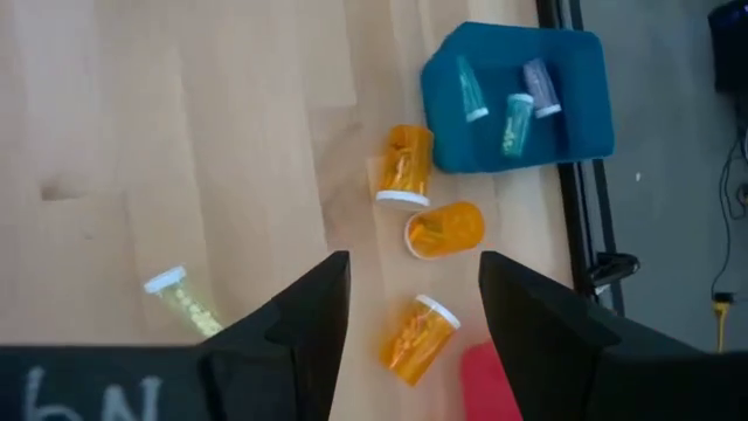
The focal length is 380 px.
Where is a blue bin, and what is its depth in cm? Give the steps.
Location: (491, 139)
Edge pixels: (506, 27), (525, 166)
Size in pixels = √((525 − 506)² + (166 − 27)²) = 140 px
Actual size ≈ 14.6 cm
Distance from the camera = focal length × actual size / size in pixels = 380 × 14.6 / 140 = 39.6 cm
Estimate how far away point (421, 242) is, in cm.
34.0
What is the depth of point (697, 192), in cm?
191.8
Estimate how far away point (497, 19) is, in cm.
42.6
